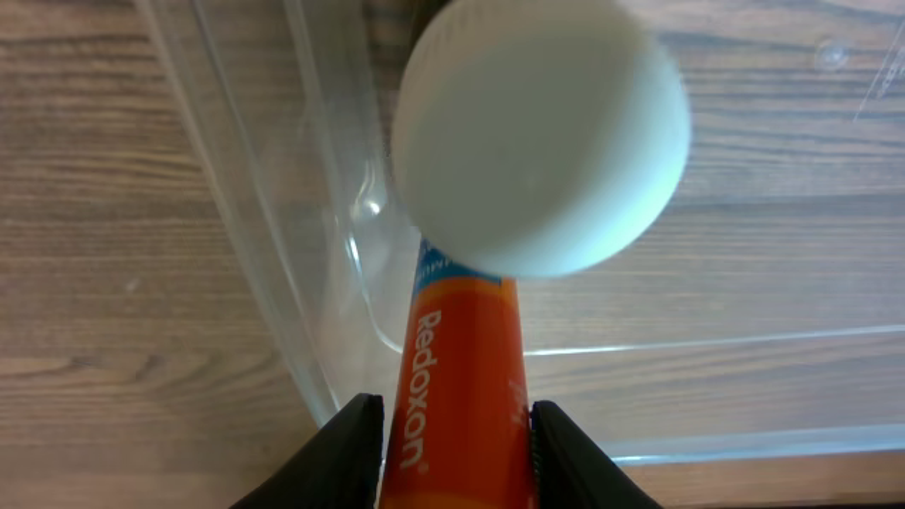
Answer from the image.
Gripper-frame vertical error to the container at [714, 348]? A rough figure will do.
It's 3 inches down.
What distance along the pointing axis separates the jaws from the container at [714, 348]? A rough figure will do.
I'd say 5 inches.
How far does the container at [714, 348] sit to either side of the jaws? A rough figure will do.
5 inches right, roughly.
